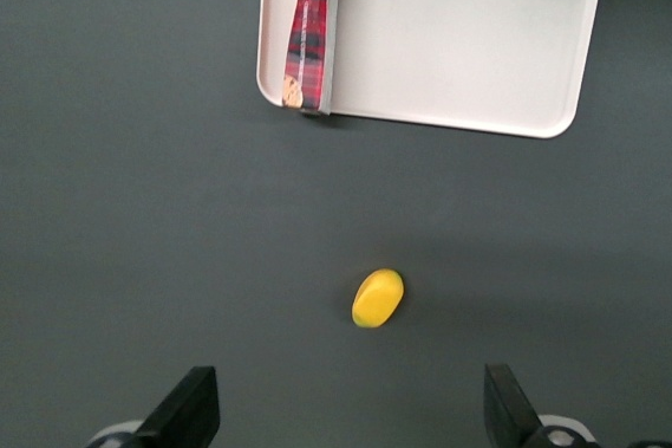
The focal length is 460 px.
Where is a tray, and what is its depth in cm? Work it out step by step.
Pixel: (472, 36)
Edges: (260, 18), (590, 35)
Size in the image = √((590 - 260)² + (35 - 18)²) = 330 px
Actual size ≈ 37.3 cm
Depth = focal length × actual size / size in the image = 460 × 37.3 / 330 = 52.0 cm
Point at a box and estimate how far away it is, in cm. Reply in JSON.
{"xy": [311, 31], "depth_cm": 46.9}
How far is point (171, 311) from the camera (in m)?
0.60
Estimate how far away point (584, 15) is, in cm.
50.8
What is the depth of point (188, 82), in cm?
53.5
